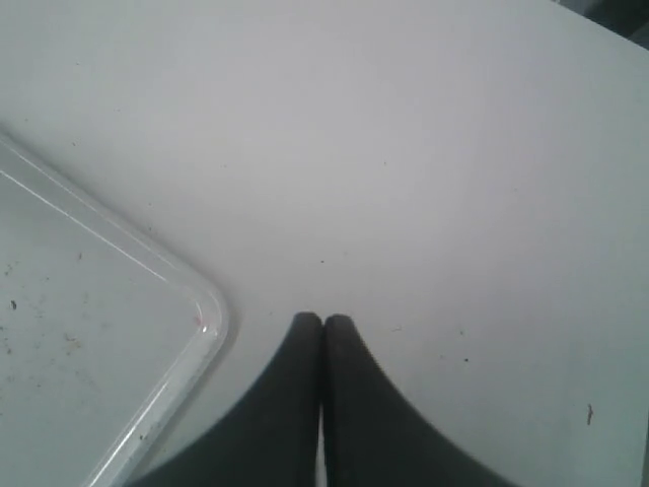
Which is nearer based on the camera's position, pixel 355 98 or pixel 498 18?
pixel 355 98

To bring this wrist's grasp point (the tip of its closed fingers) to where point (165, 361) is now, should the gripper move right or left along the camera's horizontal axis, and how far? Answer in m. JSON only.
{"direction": "left", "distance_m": 0.100}

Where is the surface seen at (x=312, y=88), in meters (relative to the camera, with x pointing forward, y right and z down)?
(0.400, -0.008, -0.107)

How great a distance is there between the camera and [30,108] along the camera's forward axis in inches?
13.66

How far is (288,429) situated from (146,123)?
1.086ft

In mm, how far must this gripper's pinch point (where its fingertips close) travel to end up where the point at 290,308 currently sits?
231

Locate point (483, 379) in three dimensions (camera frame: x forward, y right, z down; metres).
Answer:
(0.365, 0.116, 0.114)

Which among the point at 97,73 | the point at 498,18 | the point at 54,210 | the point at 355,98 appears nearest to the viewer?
the point at 54,210

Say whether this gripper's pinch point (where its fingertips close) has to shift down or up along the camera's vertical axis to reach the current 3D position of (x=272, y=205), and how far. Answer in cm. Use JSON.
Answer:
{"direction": "up", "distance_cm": 4.4}

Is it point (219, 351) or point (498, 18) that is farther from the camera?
point (498, 18)

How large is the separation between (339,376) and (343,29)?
0.383 m

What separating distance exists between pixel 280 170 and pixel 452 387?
0.658 ft

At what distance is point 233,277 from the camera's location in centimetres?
34.6

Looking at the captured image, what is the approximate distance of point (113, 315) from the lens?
0.321 m

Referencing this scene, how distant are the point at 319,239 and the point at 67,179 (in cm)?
17.7

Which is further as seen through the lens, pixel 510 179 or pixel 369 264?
pixel 510 179

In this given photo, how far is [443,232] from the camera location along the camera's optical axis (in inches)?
15.38

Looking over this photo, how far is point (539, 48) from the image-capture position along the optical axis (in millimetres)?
463

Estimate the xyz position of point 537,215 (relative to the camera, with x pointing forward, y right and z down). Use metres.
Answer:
(0.414, 0.177, -0.005)

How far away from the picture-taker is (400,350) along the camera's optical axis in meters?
0.357

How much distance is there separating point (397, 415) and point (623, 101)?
494 mm

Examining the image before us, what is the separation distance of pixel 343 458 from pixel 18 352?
30.4 centimetres

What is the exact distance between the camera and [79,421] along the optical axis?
302 mm

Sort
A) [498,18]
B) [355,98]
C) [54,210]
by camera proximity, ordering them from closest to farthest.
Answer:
[54,210] < [355,98] < [498,18]

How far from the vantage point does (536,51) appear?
0.462 meters

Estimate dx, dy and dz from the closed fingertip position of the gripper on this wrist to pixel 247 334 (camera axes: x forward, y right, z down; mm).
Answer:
(217, -50, 44)

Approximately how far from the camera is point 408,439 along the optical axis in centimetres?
7.0
